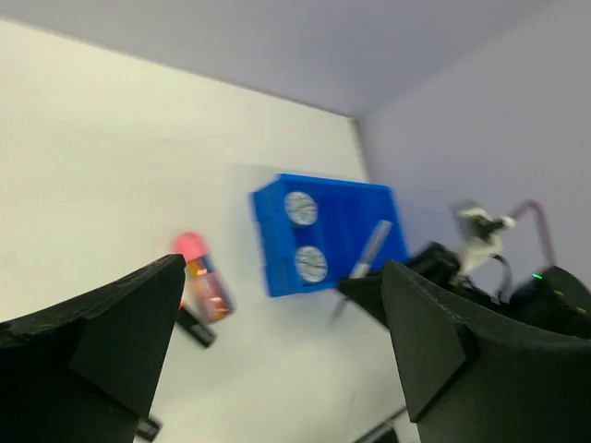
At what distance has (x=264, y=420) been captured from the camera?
1.788 ft

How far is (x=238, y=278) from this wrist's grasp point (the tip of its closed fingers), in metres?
0.448

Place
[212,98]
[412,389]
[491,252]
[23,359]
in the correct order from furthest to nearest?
[212,98] → [491,252] → [412,389] → [23,359]

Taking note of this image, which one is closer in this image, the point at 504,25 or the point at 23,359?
the point at 23,359

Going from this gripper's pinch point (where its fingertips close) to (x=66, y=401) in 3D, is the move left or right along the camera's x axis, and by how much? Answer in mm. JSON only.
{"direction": "left", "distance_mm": 41}

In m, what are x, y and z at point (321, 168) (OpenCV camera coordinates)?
(0.058, -0.125, 0.808)

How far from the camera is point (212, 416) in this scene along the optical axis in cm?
49.4

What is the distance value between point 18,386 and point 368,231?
2.429ft

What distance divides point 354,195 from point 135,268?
1.533ft

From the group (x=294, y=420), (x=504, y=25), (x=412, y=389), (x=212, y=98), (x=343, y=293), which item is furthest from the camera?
(x=504, y=25)

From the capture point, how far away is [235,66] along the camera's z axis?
664 millimetres

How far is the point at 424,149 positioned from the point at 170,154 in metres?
0.585

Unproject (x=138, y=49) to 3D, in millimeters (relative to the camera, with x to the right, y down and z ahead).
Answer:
(-249, -277, 567)

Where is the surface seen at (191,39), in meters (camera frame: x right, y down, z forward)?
(-0.166, -0.296, 0.574)

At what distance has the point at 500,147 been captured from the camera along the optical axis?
741 mm

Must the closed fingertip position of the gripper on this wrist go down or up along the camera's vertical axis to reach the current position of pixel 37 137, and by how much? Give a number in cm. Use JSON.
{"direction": "up", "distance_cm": 12.5}

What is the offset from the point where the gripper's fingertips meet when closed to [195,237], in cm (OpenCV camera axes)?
(-13.5, 0.1, 36.2)

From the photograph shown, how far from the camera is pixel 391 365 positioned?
0.782 m

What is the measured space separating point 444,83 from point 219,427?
32.13 inches

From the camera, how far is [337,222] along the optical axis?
2.535 ft

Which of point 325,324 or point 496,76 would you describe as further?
point 496,76

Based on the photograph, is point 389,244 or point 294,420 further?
point 389,244

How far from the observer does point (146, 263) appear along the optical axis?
0.493 meters

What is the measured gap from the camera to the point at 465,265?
1.215ft

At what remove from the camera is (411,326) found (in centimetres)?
11.0

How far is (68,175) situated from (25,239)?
9.5 cm

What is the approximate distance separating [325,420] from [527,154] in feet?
2.069
